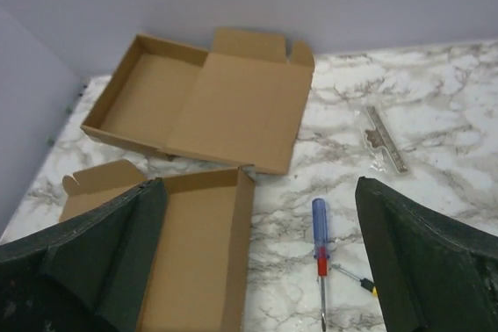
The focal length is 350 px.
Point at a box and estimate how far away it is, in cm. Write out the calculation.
Location: (226, 104)
Edges: (110, 80), (303, 108)
Size in pixels = √((303 − 110)² + (108 − 80)²) = 195 px
Actual size ≈ 42.9 cm
Depth = focal length × actual size ÷ size in pixels = 350 × 42.9 ÷ 195 = 77.0 cm
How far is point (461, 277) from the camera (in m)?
0.065
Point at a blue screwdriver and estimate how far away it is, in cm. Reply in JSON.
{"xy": [319, 205], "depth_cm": 55.3}
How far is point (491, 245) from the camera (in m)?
0.073
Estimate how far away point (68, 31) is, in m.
0.847
